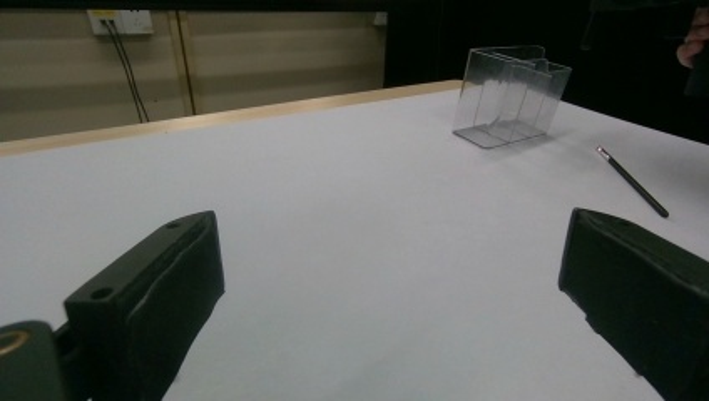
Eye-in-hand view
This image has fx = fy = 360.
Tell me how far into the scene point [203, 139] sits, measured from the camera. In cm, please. 38.5 cm
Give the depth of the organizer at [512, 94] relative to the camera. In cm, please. 39.4 cm
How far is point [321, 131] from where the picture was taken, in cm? 42.7 cm
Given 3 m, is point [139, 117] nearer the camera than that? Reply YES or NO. YES
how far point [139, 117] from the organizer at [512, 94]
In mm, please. 1373 mm
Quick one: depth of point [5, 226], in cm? 25.2 cm
